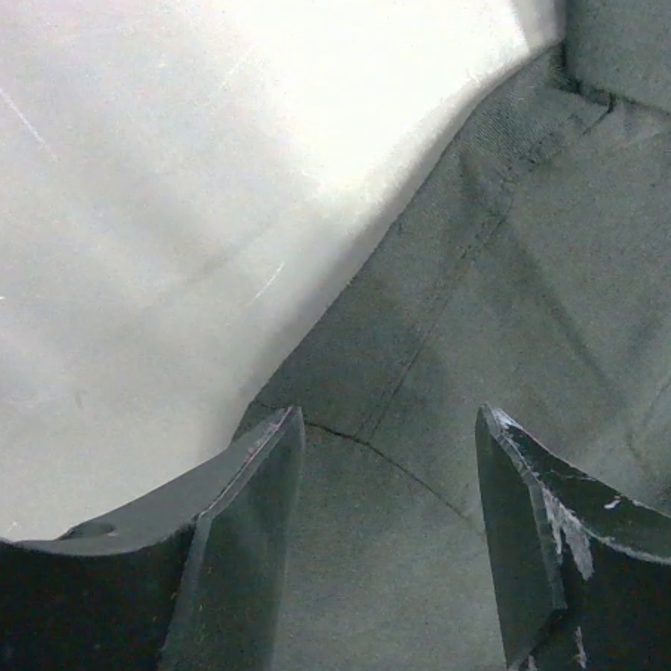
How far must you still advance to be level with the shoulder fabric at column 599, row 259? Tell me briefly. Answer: Close to 0.053 m.
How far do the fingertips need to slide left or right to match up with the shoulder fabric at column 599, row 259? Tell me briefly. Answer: Close to 0.064 m right.
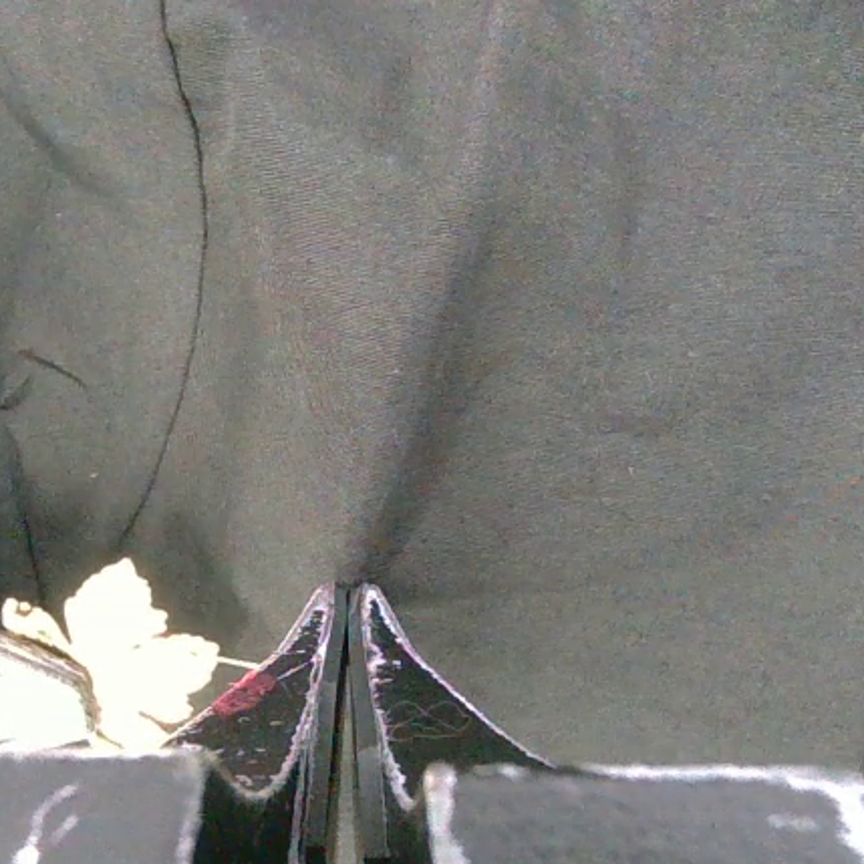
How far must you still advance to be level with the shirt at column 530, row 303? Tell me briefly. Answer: Close to 0.050 m.
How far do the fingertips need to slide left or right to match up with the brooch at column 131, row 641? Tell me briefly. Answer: Close to 0.046 m left.
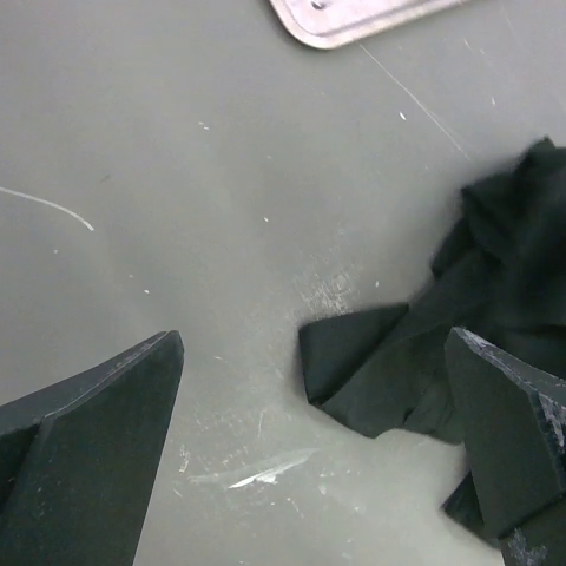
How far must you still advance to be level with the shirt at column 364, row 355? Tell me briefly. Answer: Close to 0.108 m.
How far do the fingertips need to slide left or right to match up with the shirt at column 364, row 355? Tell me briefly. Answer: Close to 0.041 m right.
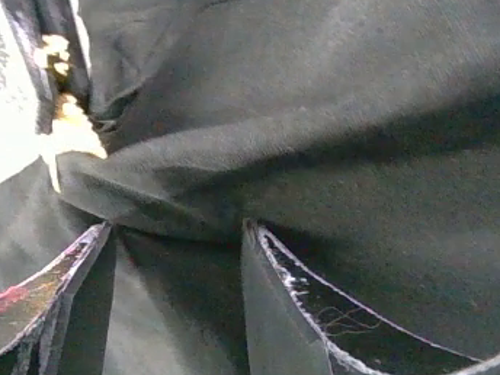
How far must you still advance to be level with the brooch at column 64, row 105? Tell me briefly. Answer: Close to 0.019 m.
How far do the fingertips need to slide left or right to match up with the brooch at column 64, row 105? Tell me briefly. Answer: Close to 0.027 m left.
